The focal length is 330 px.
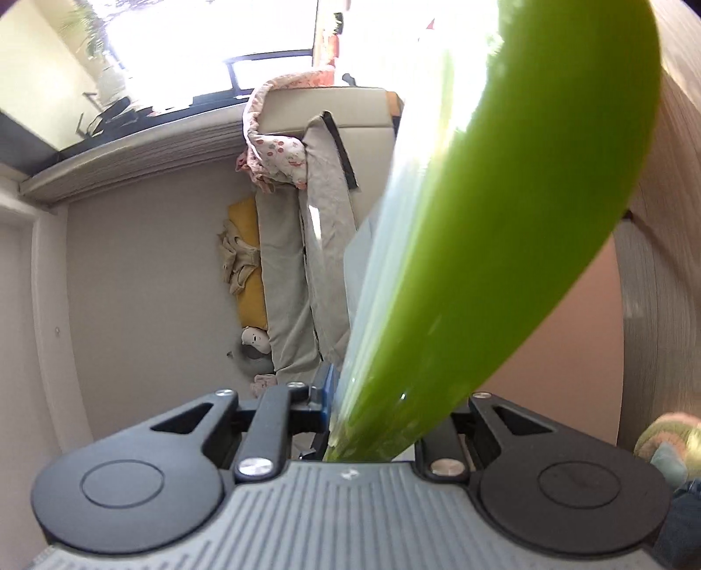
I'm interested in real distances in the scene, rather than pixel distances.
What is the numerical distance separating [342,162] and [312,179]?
136 millimetres

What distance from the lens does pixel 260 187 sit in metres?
1.669

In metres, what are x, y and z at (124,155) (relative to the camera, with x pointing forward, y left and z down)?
(1.443, 1.332, -0.844)

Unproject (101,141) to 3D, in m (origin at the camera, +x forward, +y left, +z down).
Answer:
(1.904, 2.097, -1.325)

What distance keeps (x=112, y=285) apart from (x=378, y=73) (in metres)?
2.236

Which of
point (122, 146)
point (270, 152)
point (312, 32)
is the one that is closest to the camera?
point (270, 152)

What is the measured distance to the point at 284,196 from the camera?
177.9 cm

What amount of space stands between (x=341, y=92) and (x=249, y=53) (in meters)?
2.735

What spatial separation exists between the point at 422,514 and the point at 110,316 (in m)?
2.530

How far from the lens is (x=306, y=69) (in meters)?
1.242

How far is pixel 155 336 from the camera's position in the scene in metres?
1.939

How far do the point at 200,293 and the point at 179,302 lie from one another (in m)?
0.160

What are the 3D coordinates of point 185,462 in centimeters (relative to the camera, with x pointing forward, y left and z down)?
(5.4, 3.4, 3.3)

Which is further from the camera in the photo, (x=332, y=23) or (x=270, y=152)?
(x=332, y=23)

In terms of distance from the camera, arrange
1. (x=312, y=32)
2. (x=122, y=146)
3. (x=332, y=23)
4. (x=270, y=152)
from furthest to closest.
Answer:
(x=312, y=32), (x=332, y=23), (x=122, y=146), (x=270, y=152)

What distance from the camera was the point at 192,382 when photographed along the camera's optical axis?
6.472ft

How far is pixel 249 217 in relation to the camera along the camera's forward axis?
185.6 centimetres

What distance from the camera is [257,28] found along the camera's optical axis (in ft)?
7.882

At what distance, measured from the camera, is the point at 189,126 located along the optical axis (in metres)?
1.449

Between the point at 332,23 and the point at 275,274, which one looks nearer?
the point at 275,274

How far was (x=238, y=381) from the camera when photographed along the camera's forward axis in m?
2.013

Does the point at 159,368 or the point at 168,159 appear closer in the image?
the point at 168,159

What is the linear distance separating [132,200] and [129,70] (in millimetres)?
1625
